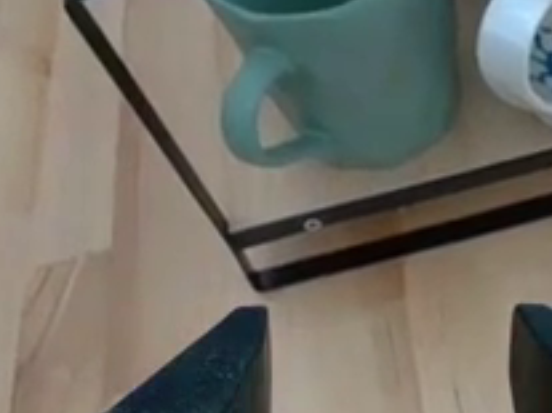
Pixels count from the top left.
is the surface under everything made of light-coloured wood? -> yes, it looks like pale wood with visible grain.
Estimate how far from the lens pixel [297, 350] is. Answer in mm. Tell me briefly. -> Depth: 369 mm.
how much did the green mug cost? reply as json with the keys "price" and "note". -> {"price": null, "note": "can't tell the price from a photo"}
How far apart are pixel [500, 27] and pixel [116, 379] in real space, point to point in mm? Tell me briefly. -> Around 233 mm.
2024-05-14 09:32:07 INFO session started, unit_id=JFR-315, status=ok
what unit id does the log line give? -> it's JFR-315
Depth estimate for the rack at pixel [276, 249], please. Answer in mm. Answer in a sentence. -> Its depth is about 386 mm.
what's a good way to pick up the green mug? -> grip it by its handle and lift it slowly, keeping it upright in case there's something inside.
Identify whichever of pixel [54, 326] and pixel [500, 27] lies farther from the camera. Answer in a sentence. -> It would be pixel [54, 326].
